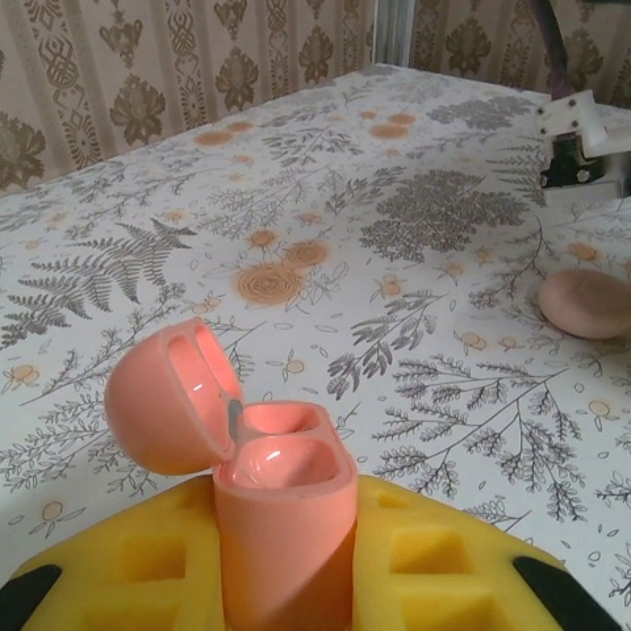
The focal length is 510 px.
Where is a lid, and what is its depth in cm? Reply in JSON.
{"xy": [174, 393], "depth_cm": 6.5}
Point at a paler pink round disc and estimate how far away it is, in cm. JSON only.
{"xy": [592, 305], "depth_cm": 27.4}
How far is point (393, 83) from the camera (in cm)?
65.6
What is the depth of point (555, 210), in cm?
38.8
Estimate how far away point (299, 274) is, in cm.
34.0
